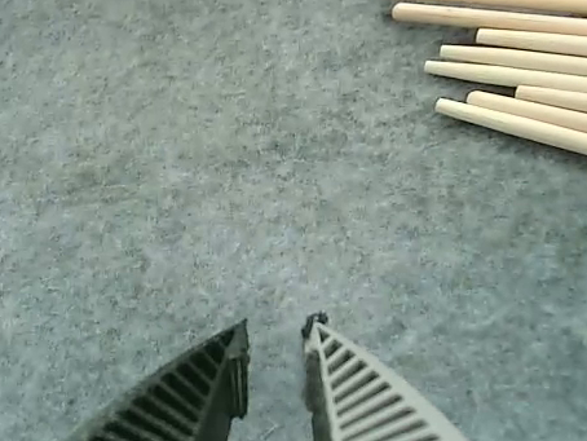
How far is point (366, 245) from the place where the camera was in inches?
6.88

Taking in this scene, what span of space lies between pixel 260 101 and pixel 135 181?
0.05 m

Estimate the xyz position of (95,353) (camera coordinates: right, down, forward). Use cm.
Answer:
(-6.4, 4.3, 18.5)

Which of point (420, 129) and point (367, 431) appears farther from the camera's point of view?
point (420, 129)

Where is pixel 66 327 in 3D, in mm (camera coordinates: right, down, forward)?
(-76, 36, 192)

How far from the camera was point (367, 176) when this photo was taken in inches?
7.26

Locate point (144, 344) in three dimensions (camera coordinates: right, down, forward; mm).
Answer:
(-47, 39, 181)

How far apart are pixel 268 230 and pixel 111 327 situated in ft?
0.20

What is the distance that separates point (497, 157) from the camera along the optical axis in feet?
0.58

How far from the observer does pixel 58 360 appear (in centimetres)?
18.8

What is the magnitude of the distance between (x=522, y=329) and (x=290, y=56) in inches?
4.82

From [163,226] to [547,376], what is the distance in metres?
0.12

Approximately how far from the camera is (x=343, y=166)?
18.8 cm

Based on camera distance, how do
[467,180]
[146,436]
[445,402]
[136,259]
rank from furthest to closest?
[136,259] > [467,180] > [445,402] > [146,436]

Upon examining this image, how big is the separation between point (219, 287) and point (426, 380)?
0.223ft

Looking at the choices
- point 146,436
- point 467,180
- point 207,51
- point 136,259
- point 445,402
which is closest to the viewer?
point 146,436

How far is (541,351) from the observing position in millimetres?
150

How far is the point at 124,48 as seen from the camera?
24.2 centimetres

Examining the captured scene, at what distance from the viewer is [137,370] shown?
0.584 feet

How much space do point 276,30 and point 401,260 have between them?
0.10 metres

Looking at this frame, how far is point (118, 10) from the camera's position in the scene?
254 mm

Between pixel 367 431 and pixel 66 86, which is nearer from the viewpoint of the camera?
pixel 367 431

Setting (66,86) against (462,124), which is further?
(66,86)
